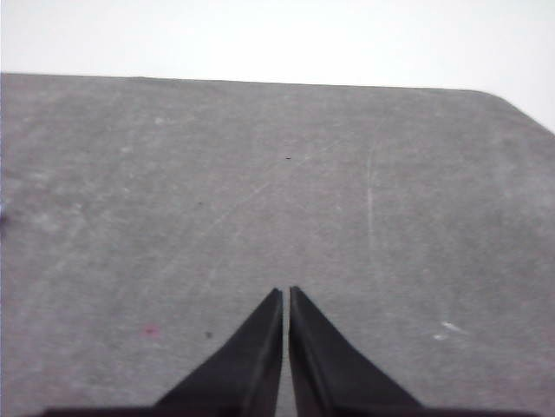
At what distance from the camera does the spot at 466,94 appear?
~687 millimeters.
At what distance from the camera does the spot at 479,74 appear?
~686 millimeters.
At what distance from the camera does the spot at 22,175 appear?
~394 millimeters.
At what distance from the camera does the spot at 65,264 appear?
~292 millimeters.
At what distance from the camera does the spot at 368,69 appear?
~681 millimeters.
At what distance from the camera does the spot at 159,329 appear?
~248 millimeters.
